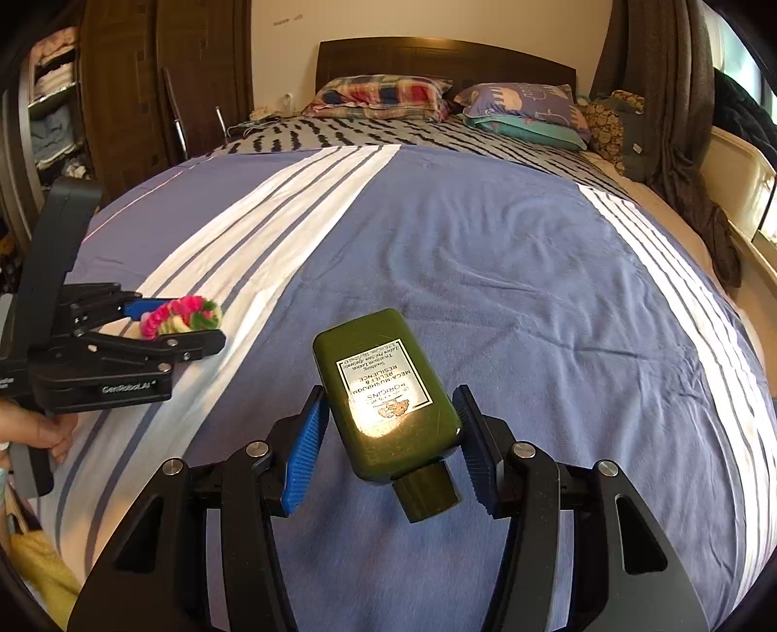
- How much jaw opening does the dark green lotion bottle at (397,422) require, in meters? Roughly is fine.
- My estimate is 0.04 m.
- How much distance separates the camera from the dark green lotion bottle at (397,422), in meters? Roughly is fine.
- Looks like 0.09 m.
